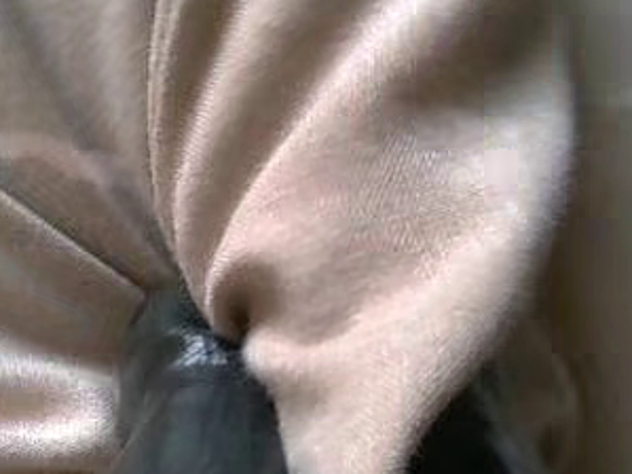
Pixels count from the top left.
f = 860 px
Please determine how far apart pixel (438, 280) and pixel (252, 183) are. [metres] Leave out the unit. 0.020
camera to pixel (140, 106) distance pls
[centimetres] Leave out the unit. 8.7
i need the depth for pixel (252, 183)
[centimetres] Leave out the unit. 7.2
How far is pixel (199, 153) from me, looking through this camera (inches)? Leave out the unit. 3.0
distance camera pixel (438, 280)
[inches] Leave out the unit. 2.4
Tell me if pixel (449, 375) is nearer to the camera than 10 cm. Yes
